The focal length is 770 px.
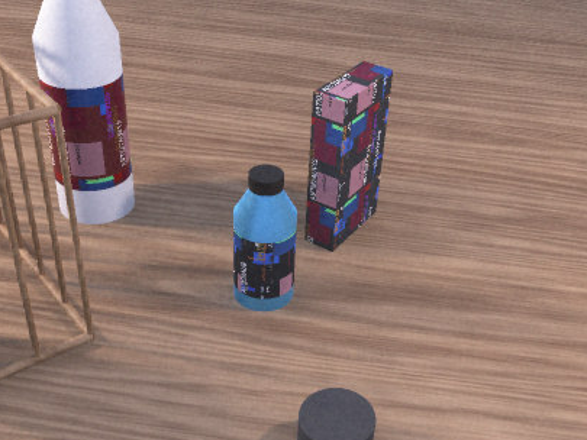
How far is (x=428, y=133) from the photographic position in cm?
99.8

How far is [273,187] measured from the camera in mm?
643

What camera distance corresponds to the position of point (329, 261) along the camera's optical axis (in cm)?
76.8

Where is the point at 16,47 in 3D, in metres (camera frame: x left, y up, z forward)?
(0.401, 0.252, 1.160)

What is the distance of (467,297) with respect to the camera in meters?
0.729

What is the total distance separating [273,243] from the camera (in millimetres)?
660

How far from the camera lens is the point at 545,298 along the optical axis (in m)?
0.731

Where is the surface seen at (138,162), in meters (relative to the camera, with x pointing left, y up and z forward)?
(0.177, 0.066, 0.907)

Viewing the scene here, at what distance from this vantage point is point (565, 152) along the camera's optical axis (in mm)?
973

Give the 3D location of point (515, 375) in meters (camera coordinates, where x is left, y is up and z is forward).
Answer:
(-0.189, -0.133, 0.646)

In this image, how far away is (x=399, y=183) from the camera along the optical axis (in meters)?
0.895

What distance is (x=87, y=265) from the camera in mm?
748
